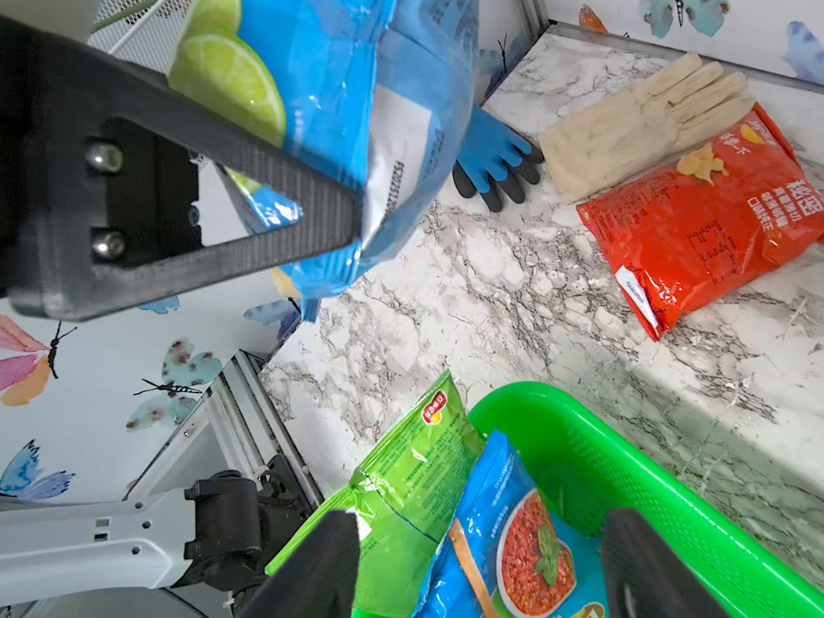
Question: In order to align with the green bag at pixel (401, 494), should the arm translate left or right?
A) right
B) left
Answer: B

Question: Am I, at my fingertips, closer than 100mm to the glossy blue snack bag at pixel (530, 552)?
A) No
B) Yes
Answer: A

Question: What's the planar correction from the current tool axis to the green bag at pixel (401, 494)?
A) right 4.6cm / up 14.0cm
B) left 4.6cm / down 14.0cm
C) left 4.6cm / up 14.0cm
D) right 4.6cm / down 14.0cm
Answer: B

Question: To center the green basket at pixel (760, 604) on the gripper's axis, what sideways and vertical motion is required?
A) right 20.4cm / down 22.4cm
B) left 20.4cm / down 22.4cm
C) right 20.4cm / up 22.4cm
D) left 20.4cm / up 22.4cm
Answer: A

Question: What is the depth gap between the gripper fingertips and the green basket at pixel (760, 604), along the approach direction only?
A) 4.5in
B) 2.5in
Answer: A

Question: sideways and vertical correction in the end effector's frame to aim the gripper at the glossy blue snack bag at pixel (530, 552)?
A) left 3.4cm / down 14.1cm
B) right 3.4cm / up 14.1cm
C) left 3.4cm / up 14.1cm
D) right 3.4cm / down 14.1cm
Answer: D

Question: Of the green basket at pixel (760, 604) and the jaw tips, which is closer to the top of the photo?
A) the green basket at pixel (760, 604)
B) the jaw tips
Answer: B

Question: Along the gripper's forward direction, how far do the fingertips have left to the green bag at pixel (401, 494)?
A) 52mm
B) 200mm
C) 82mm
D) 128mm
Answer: D

